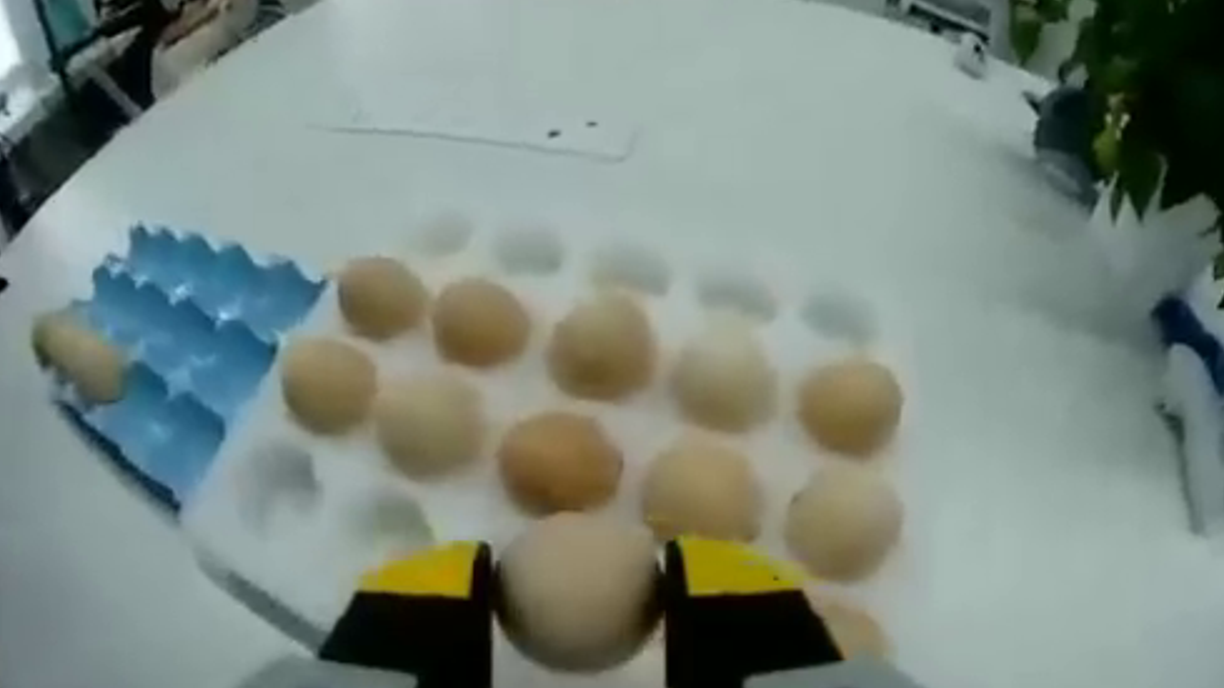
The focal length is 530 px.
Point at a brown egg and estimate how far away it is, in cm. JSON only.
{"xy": [559, 461], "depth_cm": 16.9}
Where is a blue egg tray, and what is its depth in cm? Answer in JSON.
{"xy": [198, 316], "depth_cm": 24.1}
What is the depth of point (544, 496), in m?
0.169
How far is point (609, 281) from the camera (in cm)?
24.6
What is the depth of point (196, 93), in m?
0.566
